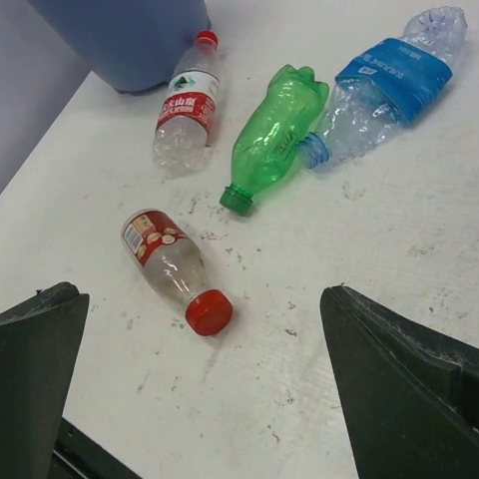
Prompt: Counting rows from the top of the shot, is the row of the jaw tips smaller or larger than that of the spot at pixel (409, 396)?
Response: smaller

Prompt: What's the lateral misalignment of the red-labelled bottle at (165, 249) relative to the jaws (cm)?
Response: 3.9 cm to the left

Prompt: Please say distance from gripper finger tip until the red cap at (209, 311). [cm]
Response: 22.0 cm

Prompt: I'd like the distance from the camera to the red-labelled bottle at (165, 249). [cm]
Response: 40.5 cm

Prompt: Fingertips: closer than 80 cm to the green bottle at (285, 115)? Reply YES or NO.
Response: YES

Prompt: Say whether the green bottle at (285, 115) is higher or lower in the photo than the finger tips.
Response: higher

